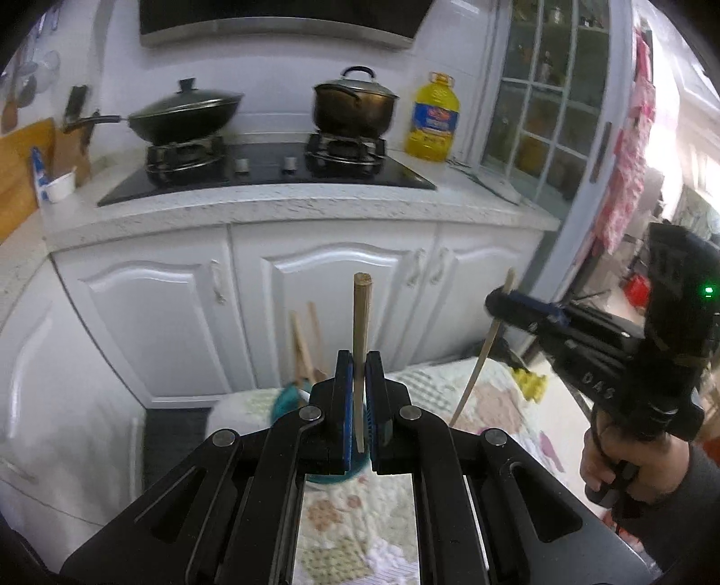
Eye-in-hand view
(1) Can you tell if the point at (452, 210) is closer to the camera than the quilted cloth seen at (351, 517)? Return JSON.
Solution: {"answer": false}
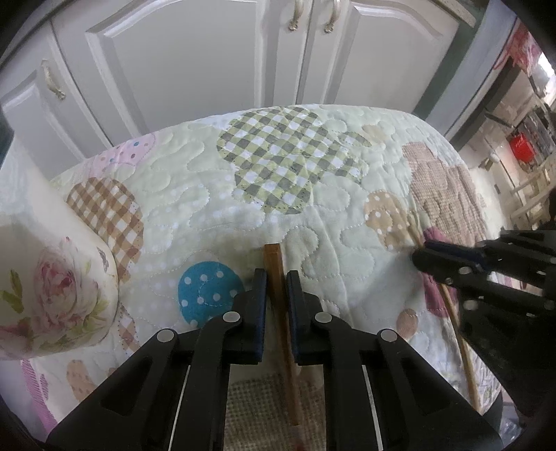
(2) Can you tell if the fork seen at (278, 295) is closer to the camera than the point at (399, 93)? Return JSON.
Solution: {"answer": true}
